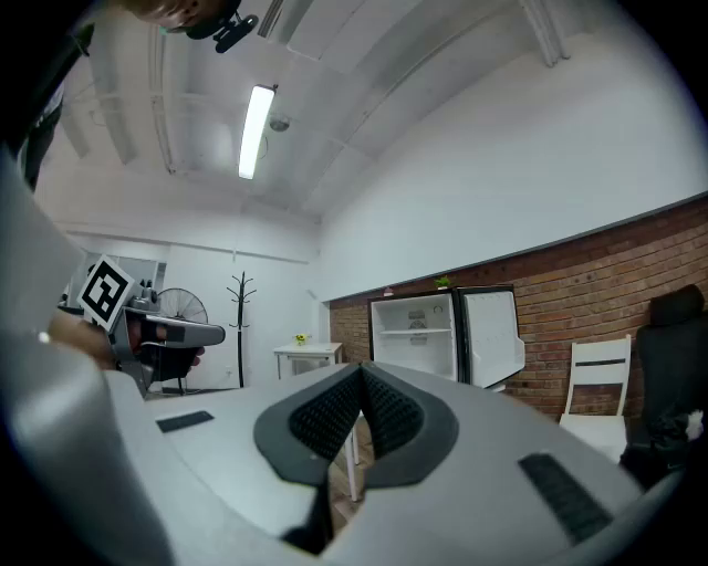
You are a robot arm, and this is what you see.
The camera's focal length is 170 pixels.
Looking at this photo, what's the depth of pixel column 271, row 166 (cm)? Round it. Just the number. 194
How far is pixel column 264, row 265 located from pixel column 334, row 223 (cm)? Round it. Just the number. 131
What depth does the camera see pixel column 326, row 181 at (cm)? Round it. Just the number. 230
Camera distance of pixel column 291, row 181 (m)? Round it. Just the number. 2.28
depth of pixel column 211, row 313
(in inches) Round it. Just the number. 73
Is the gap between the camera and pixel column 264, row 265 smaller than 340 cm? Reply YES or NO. YES.
